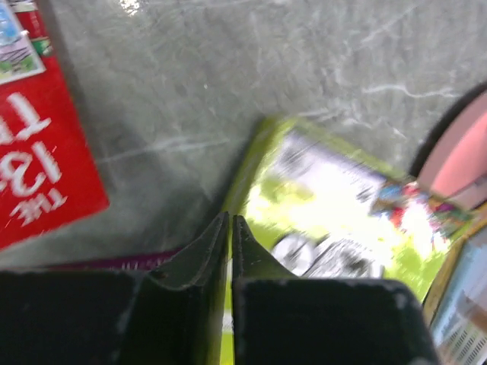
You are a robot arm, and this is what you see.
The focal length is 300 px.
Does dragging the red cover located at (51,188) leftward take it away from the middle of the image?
Yes
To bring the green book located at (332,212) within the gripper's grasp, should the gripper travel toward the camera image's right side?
Yes
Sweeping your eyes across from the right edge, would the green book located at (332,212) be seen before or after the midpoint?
Before
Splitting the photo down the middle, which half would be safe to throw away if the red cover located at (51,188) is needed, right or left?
Right
